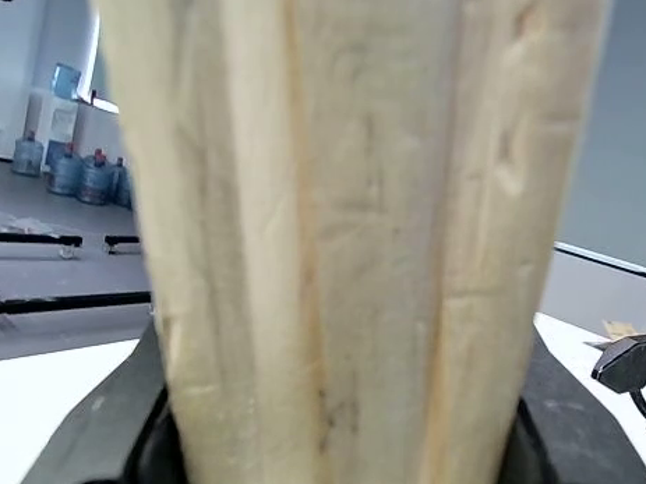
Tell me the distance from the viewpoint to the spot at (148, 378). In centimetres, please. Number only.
6.4

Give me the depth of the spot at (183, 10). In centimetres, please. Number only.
4.4

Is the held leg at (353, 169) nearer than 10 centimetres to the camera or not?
yep

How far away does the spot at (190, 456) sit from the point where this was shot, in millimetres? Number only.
61

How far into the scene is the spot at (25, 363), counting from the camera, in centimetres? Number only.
38.5

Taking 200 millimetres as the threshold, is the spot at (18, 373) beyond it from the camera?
yep

